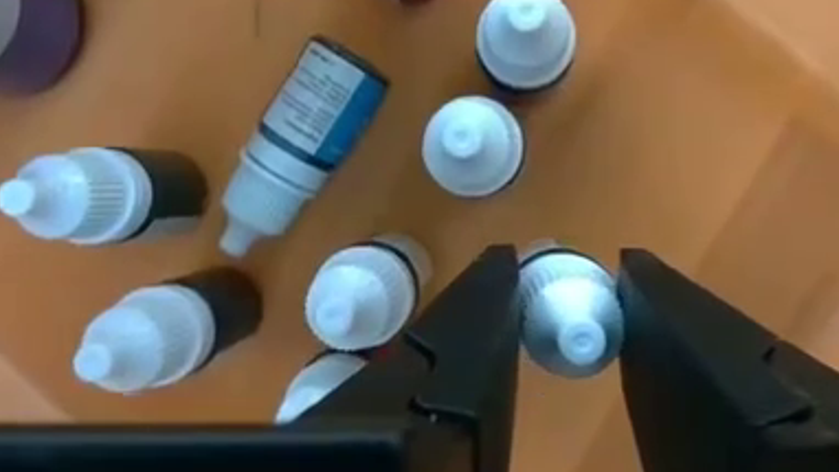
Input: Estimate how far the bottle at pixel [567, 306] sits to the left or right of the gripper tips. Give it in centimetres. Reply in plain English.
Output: Should be 0.3 centimetres to the left.
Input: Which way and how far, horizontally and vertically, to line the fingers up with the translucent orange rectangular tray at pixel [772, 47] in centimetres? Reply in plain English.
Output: Move 4.7 centimetres to the right and 2.5 centimetres up.
